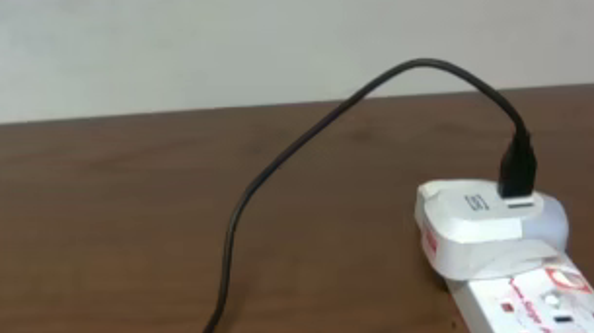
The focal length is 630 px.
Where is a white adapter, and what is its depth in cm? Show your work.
Position in the image: (493, 236)
Edge pixels: (491, 182), (491, 277)
Apparent size = 277 − 182 = 95 px
Real size ≈ 5.3 cm
Distance = focal length × real size / apparent size = 630 × 5.3 / 95 = 35.1 cm
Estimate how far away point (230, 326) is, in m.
0.357
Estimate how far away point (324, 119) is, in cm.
52.9
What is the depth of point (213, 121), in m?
0.598
